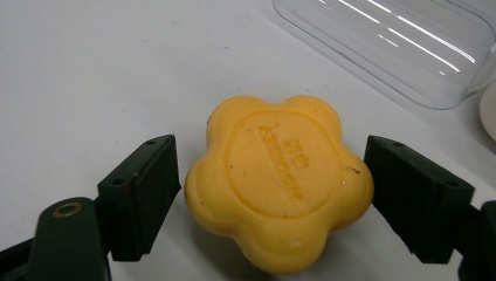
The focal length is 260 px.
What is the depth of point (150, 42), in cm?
14.5
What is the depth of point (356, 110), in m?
0.13
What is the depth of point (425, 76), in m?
0.14
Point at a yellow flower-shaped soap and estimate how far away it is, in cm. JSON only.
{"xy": [280, 186], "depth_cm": 7.8}
